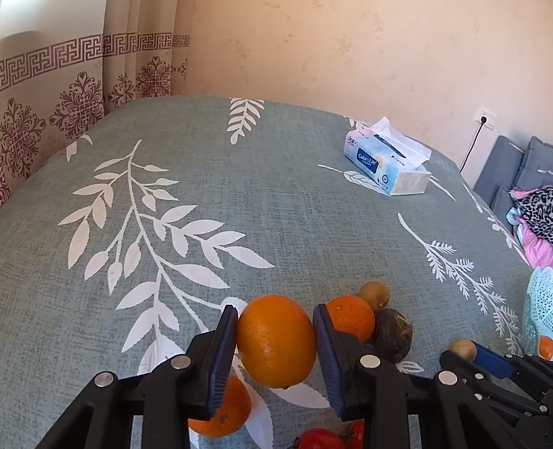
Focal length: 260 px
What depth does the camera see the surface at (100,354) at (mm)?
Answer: about 128 mm
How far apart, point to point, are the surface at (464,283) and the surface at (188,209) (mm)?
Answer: about 316 mm
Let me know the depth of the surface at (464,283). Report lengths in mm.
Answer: about 245 mm
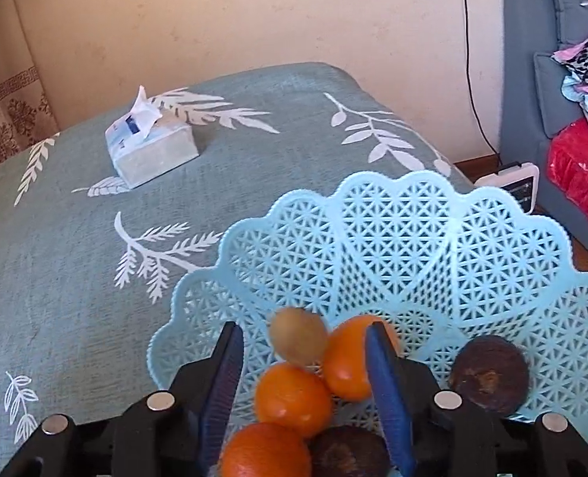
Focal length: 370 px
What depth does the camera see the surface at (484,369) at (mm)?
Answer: about 141 mm
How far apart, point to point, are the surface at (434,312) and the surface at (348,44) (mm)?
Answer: about 1128 mm
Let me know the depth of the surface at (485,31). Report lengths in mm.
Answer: about 1104 mm
